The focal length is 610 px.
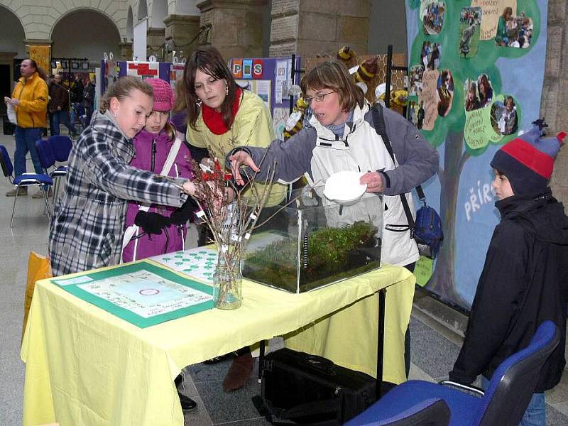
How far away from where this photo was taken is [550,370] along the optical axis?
205 cm

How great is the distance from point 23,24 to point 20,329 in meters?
20.8

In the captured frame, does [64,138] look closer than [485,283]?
No

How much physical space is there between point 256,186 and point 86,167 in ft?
2.38

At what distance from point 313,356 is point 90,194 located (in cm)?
123

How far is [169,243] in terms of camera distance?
276 cm

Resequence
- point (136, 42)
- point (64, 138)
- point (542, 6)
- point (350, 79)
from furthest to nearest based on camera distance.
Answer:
point (136, 42) > point (64, 138) > point (542, 6) > point (350, 79)

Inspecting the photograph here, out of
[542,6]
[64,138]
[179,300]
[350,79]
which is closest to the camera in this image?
[179,300]

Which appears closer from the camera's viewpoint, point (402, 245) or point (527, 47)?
point (402, 245)

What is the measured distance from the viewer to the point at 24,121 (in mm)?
7809

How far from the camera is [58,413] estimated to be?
2066mm

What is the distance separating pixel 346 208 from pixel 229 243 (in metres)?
0.51

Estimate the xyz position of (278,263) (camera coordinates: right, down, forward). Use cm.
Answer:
(-2, 17, 213)

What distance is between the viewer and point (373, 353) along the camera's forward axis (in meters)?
2.75

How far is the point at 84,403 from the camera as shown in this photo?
6.39 ft

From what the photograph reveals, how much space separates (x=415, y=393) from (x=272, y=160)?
1.12m

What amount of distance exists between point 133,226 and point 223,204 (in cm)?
87

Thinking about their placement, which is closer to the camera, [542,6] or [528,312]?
[528,312]

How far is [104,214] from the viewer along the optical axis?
2.35m

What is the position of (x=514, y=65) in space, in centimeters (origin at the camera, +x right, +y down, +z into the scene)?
(121, -78, 324)

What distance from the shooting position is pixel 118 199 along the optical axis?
2.38 m

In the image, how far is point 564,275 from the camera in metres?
2.08

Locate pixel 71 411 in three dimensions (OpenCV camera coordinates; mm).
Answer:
(-692, 646, 2000)
